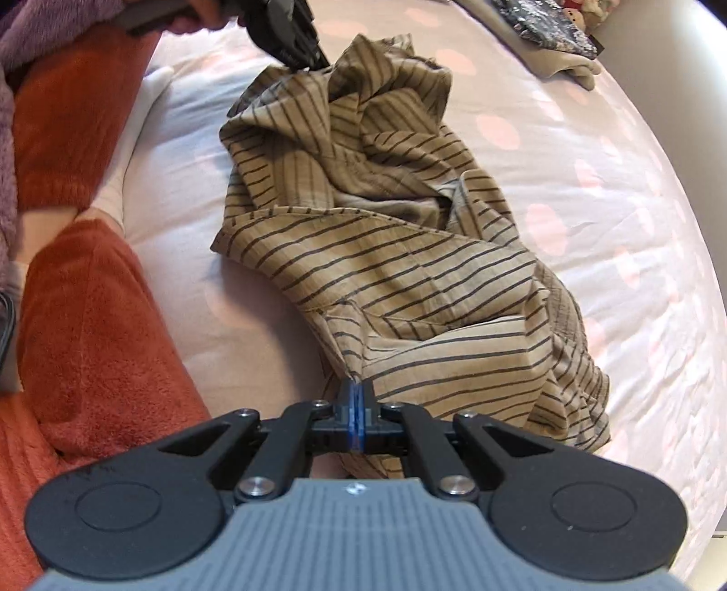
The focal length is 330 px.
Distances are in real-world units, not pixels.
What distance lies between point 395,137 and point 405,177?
45 mm

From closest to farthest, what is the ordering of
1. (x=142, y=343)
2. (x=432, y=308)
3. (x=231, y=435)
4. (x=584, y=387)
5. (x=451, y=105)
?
(x=231, y=435) → (x=142, y=343) → (x=432, y=308) → (x=584, y=387) → (x=451, y=105)

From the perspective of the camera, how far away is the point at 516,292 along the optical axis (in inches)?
8.95

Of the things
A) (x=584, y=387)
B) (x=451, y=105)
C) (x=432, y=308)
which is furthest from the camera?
(x=451, y=105)

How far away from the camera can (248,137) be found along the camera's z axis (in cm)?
25.3

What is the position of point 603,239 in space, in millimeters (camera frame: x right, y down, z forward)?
(354, -96, 392)

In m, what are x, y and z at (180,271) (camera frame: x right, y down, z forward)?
(-0.148, -0.029, 0.257)

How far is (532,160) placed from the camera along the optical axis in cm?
39.0

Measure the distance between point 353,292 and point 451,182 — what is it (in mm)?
131

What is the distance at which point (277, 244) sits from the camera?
0.221m

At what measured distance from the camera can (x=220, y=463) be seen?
0.063 metres

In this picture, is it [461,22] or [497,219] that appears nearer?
[497,219]

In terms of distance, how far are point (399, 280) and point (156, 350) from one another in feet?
0.538

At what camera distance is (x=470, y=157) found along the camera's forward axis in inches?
11.24

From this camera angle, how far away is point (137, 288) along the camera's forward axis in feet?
0.626

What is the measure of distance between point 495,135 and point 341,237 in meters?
0.305

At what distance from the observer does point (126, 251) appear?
8.44 inches

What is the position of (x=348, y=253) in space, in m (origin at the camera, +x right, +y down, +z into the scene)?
(-0.006, -0.035, 0.231)

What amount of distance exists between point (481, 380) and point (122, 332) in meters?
0.221

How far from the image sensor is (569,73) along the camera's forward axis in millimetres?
519

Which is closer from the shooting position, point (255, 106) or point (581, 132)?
point (255, 106)

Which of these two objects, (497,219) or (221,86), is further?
(221,86)

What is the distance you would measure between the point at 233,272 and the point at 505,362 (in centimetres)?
21.7
